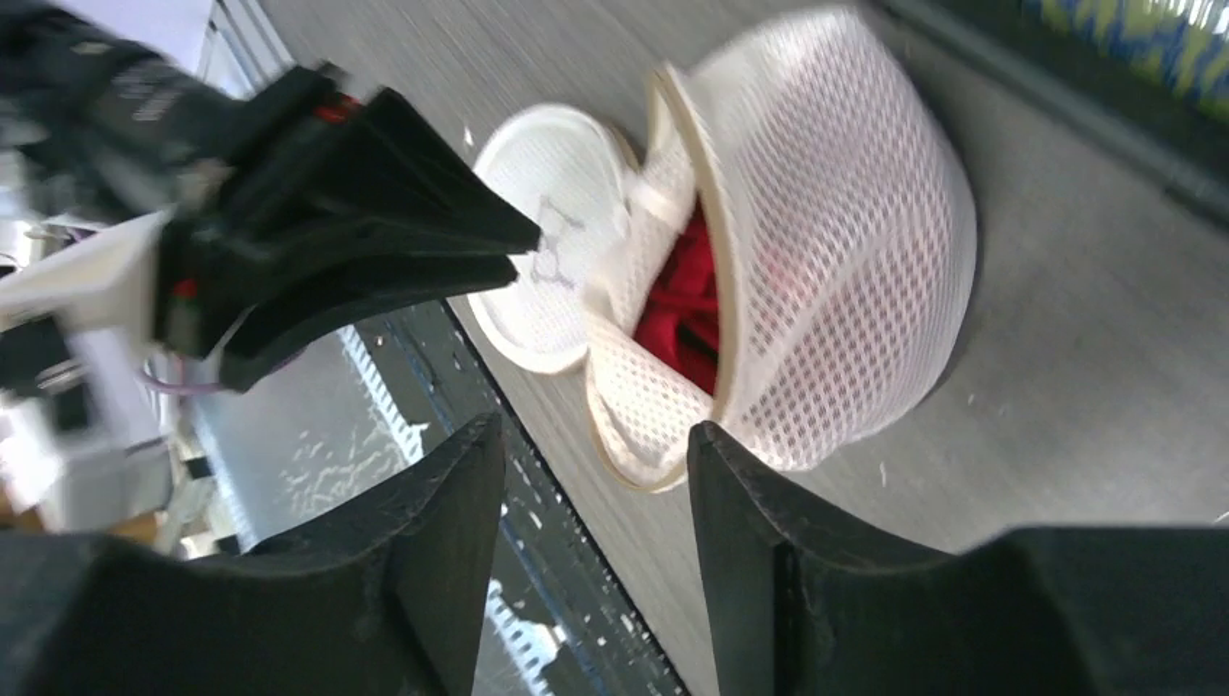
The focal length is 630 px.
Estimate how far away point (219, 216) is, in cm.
16.6
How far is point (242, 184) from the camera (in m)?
0.17
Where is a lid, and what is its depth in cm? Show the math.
Location: (557, 160)
Edges: (517, 362), (567, 106)
Span in pixels = √((567 − 517)² + (362 − 106)²) = 261 px
Actual span ≈ 16.1 cm
Distance = focal length × actual span ÷ span in pixels = 630 × 16.1 ÷ 261 = 38.9 cm
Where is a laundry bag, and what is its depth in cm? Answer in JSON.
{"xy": [796, 137], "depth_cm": 20.9}
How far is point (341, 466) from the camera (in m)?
0.58
